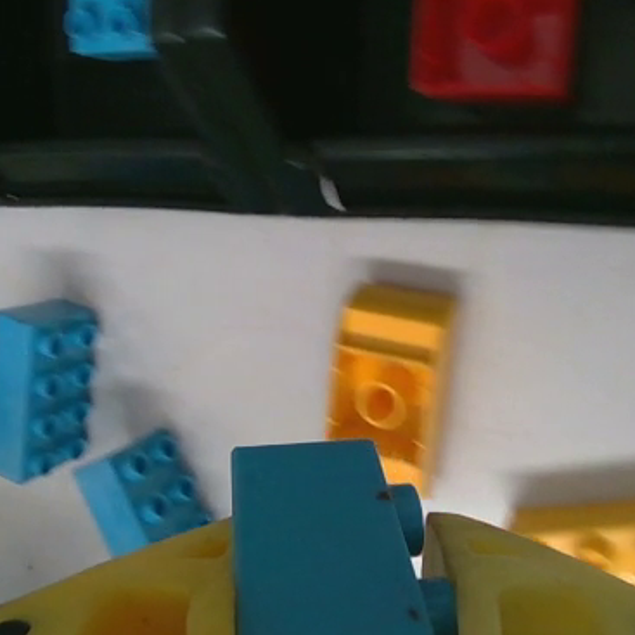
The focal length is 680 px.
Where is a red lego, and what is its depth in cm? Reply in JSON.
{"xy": [495, 12], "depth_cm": 14.7}
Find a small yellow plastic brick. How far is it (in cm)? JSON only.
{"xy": [395, 331], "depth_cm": 19.4}
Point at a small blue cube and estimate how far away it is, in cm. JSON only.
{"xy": [106, 21], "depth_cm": 21.2}
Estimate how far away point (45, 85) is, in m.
0.245
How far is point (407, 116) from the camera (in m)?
0.199
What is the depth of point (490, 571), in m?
0.075
